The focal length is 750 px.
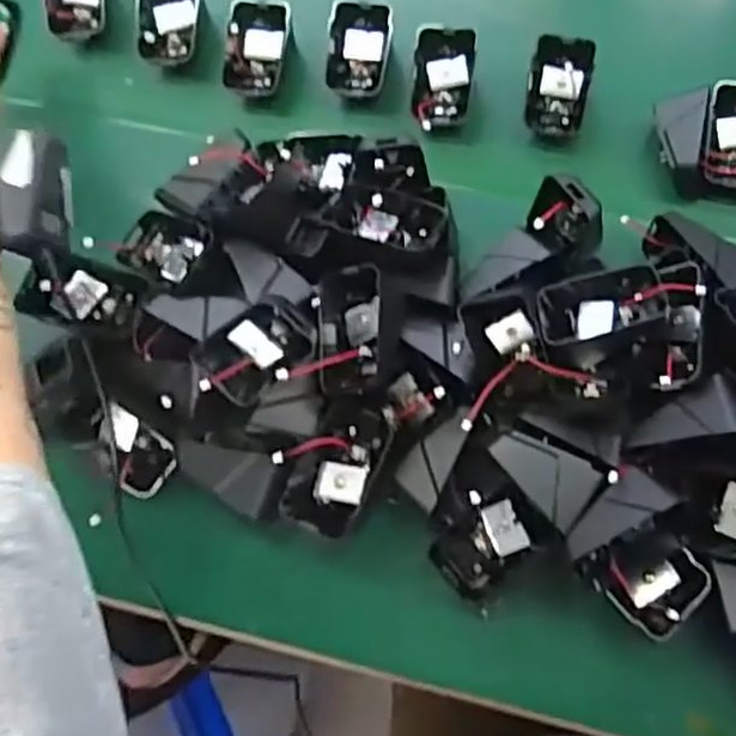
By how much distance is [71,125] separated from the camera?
0.65 m

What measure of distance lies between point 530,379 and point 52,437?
0.902 ft

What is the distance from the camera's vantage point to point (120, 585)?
1.566 ft

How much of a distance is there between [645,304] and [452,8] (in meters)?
0.30

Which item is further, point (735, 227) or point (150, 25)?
point (150, 25)

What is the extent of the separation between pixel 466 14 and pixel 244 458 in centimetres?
36.3

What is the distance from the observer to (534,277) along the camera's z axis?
18.28 inches

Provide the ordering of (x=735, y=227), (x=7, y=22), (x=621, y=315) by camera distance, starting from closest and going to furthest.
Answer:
(x=621, y=315) → (x=735, y=227) → (x=7, y=22)

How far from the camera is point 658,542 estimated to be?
39.9 cm

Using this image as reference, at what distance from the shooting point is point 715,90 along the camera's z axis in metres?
0.45

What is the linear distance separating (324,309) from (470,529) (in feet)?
0.49

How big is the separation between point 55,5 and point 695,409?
1.802ft

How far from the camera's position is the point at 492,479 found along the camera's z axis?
16.64 inches

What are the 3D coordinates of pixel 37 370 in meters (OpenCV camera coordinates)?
(-0.190, -0.004, 0.502)

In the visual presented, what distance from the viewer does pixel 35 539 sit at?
0.997 feet

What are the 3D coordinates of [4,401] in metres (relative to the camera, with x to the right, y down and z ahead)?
(-0.148, 0.010, 0.361)

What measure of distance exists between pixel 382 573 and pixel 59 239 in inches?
10.02

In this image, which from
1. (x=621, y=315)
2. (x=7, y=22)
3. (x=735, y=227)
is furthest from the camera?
(x=7, y=22)

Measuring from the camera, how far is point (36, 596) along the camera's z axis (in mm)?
286

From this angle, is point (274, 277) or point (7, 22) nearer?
point (274, 277)

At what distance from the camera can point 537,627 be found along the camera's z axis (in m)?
0.44

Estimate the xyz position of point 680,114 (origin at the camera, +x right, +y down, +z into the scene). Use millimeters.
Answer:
(207, -168, 452)

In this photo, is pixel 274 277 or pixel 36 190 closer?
pixel 36 190
